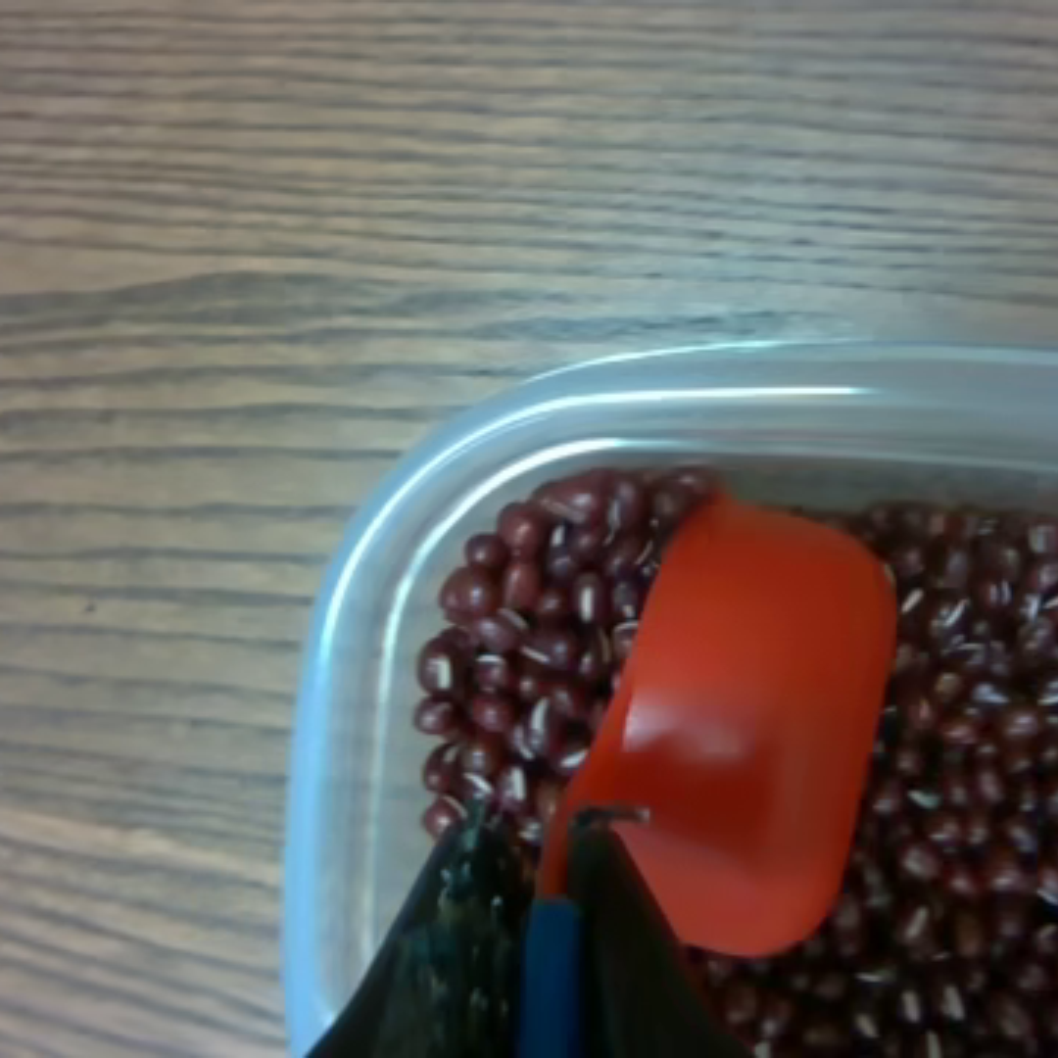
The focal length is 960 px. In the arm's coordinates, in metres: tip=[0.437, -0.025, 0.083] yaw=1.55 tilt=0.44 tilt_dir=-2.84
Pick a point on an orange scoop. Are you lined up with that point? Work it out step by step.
Orange scoop: pixel (733, 739)
Going straight down, the gripper lands at: (628, 705)
Gap right in the image ~ 0.018 m
Gap up in the image ~ 0.007 m (measured in the arm's xy plane; from this camera angle, the point appears below the landing spot)
Image right, in the arm's axes = (cos(yaw), sin(yaw)) = (cos(1.55), sin(1.55)) = (0.021, 1.000)
Image up, in the arm's axes = (-sin(yaw), cos(yaw)) = (-1.000, 0.021)
Move = gap right * image right + gap up * image up = 0.018 * (0.021, 1.000) + 0.007 * (-1.000, 0.021) = (-0.007, 0.018) m
New position = tip + move = (0.437, -0.025) + (-0.007, 0.018) = (0.430, -0.007) m
Distance to move = sqrt((-0.007)**2 + 0.018**2) = 0.019 m
Lined up (within 0.02 m)? 0.019 < 0.02, so yes
